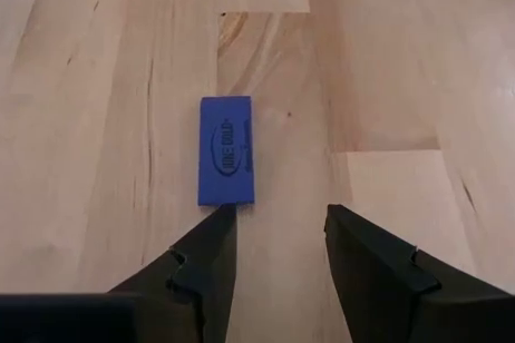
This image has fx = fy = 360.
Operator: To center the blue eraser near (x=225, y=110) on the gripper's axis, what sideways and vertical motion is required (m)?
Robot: left 0.021; up 0.021
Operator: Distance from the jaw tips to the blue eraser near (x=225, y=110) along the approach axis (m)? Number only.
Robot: 0.048
